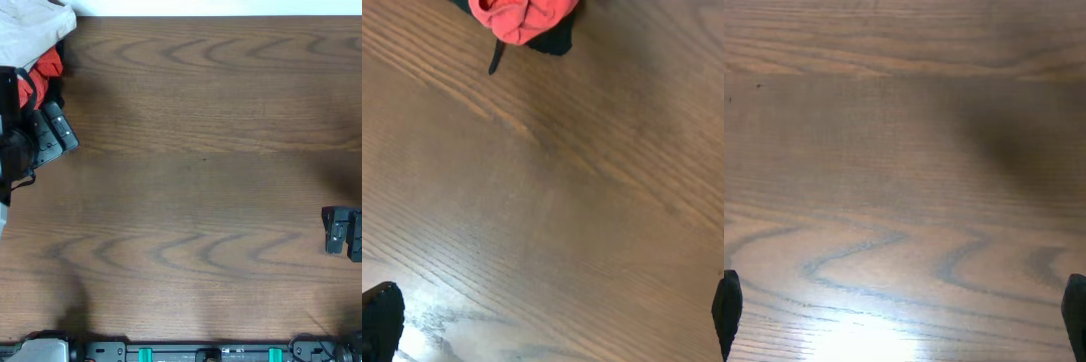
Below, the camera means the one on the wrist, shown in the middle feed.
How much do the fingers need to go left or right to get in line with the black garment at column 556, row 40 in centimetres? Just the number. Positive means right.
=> +0.5
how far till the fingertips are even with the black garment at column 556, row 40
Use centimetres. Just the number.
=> 33.5
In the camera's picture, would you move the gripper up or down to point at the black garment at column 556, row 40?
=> up
